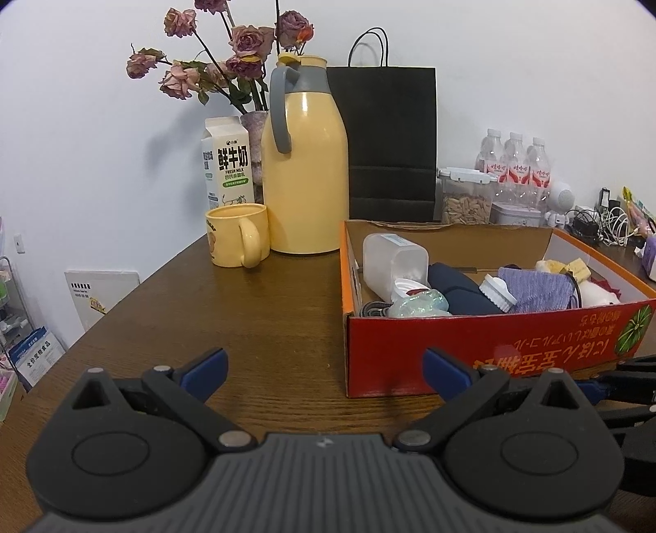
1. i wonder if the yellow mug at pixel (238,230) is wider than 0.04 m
Yes.
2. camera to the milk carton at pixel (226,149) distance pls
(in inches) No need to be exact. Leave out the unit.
19
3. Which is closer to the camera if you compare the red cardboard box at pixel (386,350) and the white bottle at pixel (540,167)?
red cardboard box
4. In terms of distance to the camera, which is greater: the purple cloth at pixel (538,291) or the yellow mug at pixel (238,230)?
yellow mug
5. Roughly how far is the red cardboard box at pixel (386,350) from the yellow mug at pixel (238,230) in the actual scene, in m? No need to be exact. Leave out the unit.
0.29
